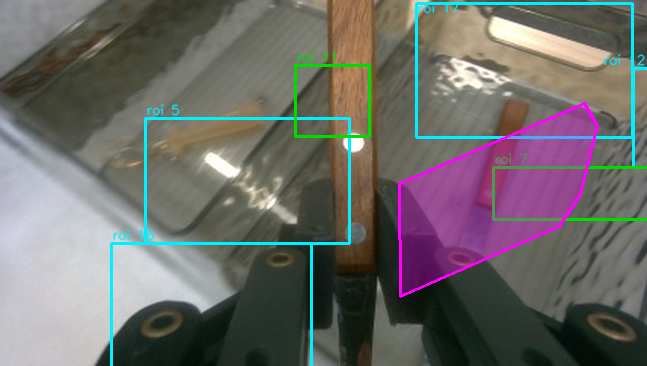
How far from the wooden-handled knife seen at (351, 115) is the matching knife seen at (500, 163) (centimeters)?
19.2
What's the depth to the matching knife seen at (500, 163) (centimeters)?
23.7
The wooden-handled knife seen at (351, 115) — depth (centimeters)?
8.7
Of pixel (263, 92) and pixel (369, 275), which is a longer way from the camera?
pixel (263, 92)
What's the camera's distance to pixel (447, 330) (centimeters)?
6.2
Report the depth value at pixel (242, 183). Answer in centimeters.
17.6
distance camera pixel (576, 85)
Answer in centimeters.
25.0
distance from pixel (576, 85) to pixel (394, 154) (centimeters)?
14.7
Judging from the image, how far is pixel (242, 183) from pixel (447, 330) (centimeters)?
13.5
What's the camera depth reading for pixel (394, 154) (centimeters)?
25.4
